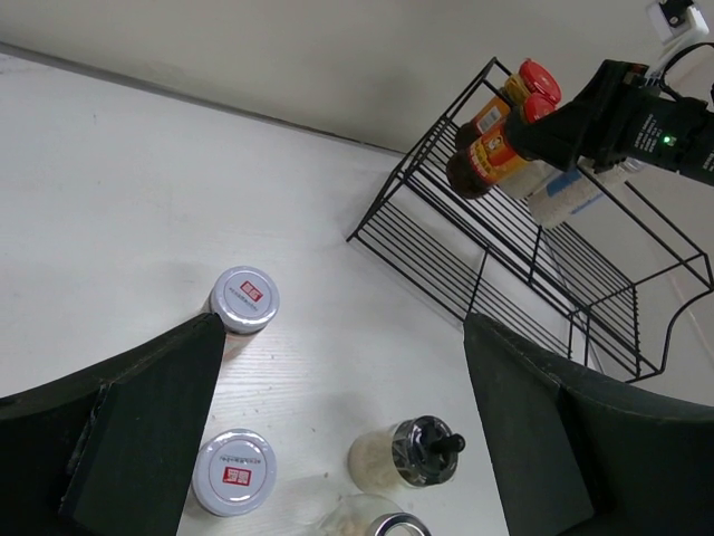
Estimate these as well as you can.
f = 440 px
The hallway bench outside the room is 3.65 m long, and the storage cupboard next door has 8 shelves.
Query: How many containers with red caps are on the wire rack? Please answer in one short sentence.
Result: There are two red-capped containers on the rack.
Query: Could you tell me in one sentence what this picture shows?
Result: A gripper's dark jaws reach over a white table with several jars on it, while part of another robot arm appears near a black wire rack holding more containers.
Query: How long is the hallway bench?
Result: 3.65 m
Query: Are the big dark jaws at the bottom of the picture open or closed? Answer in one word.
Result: Open
Query: Not the pixel distance, the real one: how far is the white-capped jars @ (234,471) from the point at (57,169)? Measure in centimetres.
Result: I get 36.5 centimetres.
Query: Can you tell how far the point at (489,436) is from the camera? Measure in centimetres.
Result: About 12.4 centimetres.
Query: Tell me how far into the scene the point at (154,203) sits, measured from the camera. Measure in centimetres.
Result: 49.1 centimetres, roughly.
